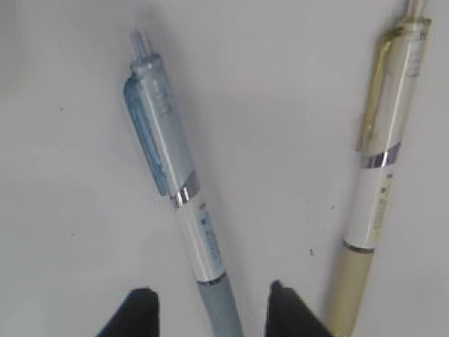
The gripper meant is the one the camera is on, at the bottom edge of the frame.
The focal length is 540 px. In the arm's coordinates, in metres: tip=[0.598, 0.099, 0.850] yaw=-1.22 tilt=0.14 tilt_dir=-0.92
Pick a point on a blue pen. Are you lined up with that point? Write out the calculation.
Blue pen: at (182, 204)
Where the gripper would land: (182, 199)
Error right in the image ≈ 0.001 m
Error up in the image ≈ -0.001 m
Image right, in the arm's axes = (cos(yaw), sin(yaw)) = (cos(-1.22), sin(-1.22)) = (0.344, -0.939)
Image up, in the arm's axes = (-sin(yaw), cos(yaw)) = (0.939, 0.344)
Move = error right · image right + error up · image up = 0.001 · (0.344, -0.939) + (-0.001) · (0.939, 0.344) = (-0.001, -0.001) m
Goal = tip + move = (0.598, 0.099) + (-0.001, -0.001) = (0.597, 0.098) m
Length of the move = √((-0.001)² + (-0.001)²) = 0.001 m
Lined up (within 0.02 m)? 0.001 < 0.02, so yes
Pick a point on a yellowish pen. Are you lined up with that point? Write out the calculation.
Yellowish pen: at (380, 174)
Where the gripper would land: (182, 199)
Error right in the image ≈ 0.072 m
Error up in the image ≈ 0.009 m
Image right, in the arm's axes = (cos(yaw), sin(yaw)) = (cos(-1.22), sin(-1.22)) = (0.344, -0.939)
Image up, in the arm's axes = (-sin(yaw), cos(yaw)) = (0.939, 0.344)
Move = error right · image right + error up · image up = 0.072 · (0.344, -0.939) + 0.009 · (0.939, 0.344) = (0.033, -0.065) m
Goal = tip + move = (0.598, 0.099) + (0.033, -0.065) = (0.631, 0.034) m
Length of the move = √(0.033² + (-0.065)²) = 0.073 m
Lined up (within 0.02 m)? 0.073 ≥ 0.02, so no
